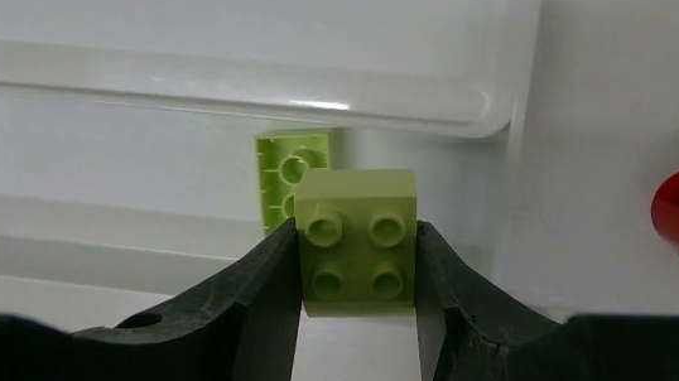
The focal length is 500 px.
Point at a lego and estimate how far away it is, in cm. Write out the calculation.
Location: (357, 216)
Edges: (355, 170), (355, 314)
Span in pixels = 314 − 170 = 144 px
Actual span ≈ 4.0 cm
Distance = focal length × actual span / span in pixels = 500 × 4.0 / 144 = 13.9 cm
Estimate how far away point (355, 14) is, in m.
0.216
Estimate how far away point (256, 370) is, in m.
0.089
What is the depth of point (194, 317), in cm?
7.8
